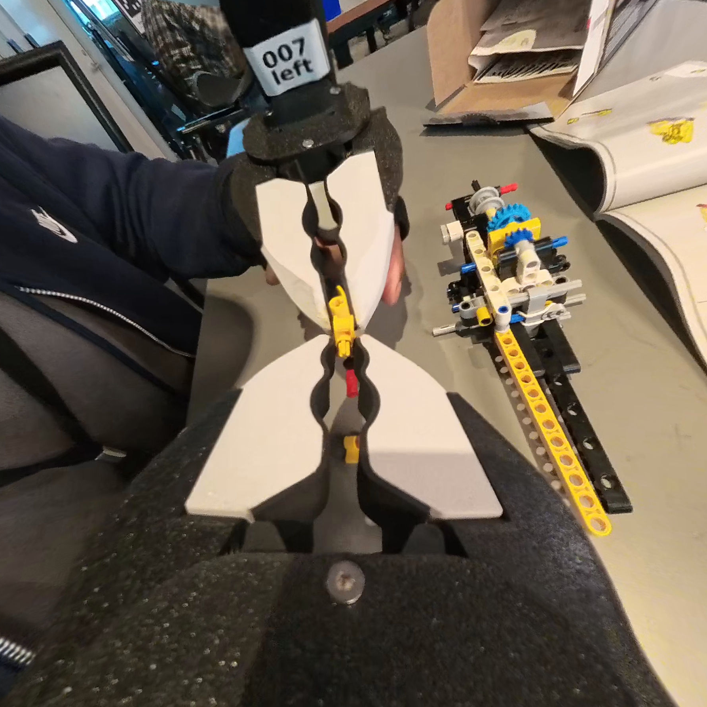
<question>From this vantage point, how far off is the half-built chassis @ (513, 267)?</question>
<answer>17.0 centimetres.</answer>
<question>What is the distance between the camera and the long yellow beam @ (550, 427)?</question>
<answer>14.8 centimetres.</answer>
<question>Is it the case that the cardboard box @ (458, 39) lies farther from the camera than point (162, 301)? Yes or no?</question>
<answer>Yes.</answer>
